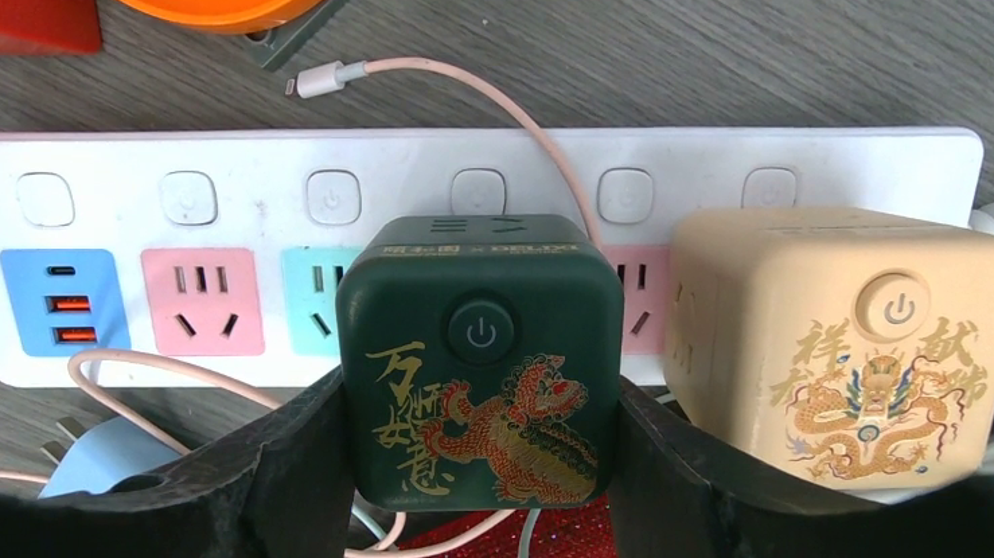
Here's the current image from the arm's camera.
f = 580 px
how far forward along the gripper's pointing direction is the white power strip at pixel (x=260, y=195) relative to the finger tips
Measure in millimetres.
The white power strip at pixel (x=260, y=195) is 50 mm ahead.

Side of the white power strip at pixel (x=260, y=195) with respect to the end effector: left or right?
Confirmed: left.

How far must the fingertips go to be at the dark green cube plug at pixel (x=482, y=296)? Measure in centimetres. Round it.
Something like 4 cm.

